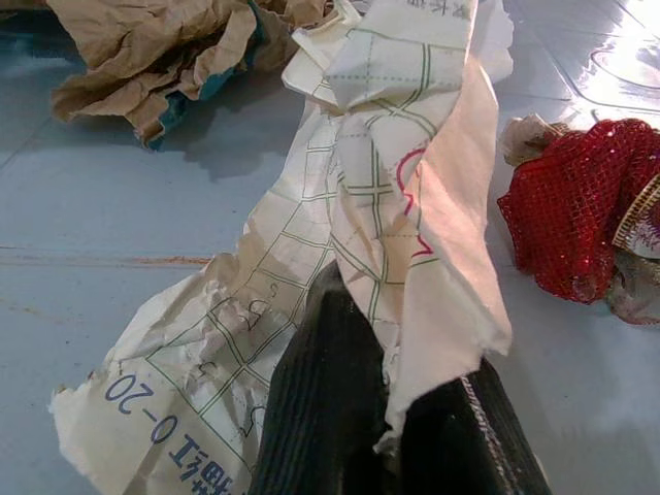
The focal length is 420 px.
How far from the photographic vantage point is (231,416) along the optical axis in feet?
0.26

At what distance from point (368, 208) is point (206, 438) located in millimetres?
51

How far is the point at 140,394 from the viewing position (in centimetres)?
7.7

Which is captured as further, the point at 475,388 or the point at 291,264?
the point at 291,264

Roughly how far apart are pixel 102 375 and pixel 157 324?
13 millimetres

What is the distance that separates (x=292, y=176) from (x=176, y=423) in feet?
0.23

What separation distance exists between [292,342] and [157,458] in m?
0.03

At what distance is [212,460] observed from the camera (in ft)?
0.25

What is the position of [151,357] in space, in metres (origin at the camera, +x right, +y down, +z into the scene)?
(-0.035, 0.023, 0.082)

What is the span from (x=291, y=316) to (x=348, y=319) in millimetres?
38

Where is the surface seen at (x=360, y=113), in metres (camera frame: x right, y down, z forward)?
(0.005, -0.021, 0.071)

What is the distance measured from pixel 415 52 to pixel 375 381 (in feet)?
0.17

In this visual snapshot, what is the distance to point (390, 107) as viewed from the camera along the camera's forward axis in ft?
0.22

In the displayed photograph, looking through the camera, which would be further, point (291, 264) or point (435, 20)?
point (291, 264)

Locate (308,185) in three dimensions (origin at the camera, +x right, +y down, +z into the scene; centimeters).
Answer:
(-0.6, -1.5, 11.4)

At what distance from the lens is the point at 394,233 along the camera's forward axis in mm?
66

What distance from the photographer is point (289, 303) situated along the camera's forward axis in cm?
10.0

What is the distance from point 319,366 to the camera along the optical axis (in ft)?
0.20

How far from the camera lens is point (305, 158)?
4.59 inches

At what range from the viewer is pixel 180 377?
80 mm

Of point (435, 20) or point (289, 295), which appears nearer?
point (435, 20)
